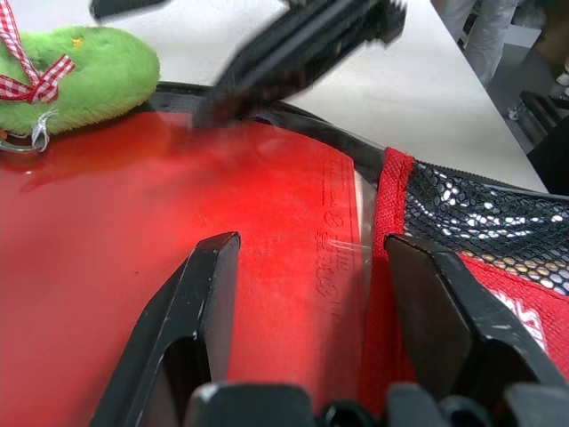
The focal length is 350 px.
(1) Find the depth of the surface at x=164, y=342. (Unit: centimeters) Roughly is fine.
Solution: about 6 centimeters
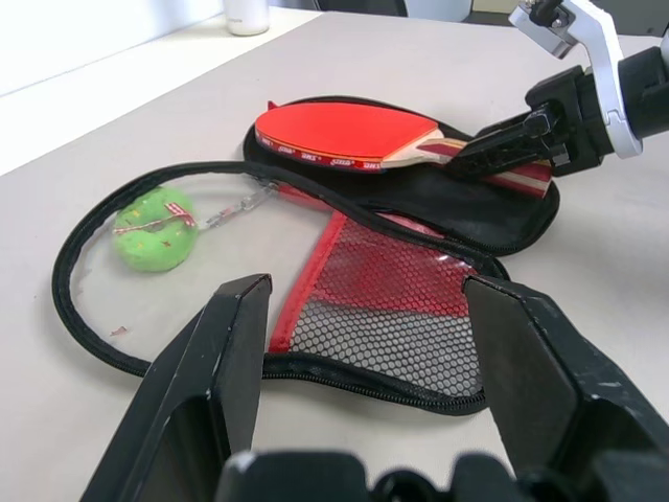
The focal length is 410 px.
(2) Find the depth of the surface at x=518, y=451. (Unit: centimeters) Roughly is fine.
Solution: about 7 centimeters
